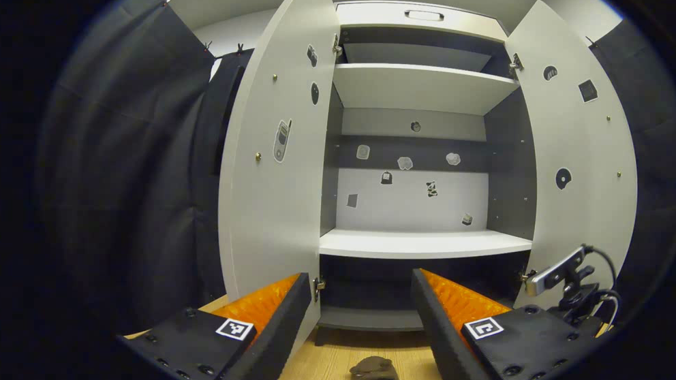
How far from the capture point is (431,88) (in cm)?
59.4

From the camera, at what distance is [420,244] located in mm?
509

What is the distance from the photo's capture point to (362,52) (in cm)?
66.8

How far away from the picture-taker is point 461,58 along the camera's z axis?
1.917 ft

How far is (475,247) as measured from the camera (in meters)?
0.42

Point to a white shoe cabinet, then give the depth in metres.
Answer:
(419, 86), 0.595 metres

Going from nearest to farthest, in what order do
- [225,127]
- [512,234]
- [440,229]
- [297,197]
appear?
1. [297,197]
2. [512,234]
3. [440,229]
4. [225,127]

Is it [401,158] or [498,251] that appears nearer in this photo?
[498,251]

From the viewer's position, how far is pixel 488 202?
0.69m

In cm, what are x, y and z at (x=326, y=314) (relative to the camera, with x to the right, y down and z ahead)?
(-3.7, 35.1, 45.9)

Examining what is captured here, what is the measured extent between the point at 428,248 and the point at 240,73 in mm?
1516

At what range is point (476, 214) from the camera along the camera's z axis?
716 mm

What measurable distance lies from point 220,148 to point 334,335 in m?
1.12

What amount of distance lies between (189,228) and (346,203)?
2.719ft

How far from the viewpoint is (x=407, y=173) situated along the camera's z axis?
77.1 cm

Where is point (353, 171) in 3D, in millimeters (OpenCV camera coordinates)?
(56, -76, 806)

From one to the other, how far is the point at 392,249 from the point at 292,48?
47.3cm

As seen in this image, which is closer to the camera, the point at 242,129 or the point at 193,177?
the point at 242,129

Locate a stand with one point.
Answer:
[565,274]
